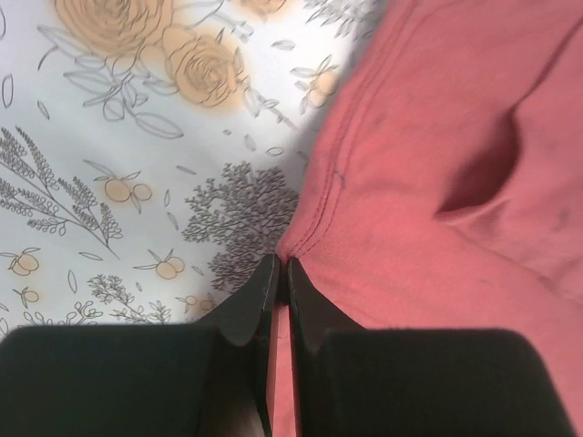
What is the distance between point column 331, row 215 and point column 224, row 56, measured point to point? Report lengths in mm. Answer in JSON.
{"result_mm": 86}
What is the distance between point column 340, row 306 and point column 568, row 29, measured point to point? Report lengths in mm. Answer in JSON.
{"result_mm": 168}
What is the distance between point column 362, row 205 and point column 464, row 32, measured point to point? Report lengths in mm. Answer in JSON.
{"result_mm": 87}
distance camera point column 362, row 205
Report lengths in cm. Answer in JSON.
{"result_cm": 17.9}
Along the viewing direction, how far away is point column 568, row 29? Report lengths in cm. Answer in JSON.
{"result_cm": 15.7}
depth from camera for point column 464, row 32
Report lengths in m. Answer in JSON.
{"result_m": 0.152}
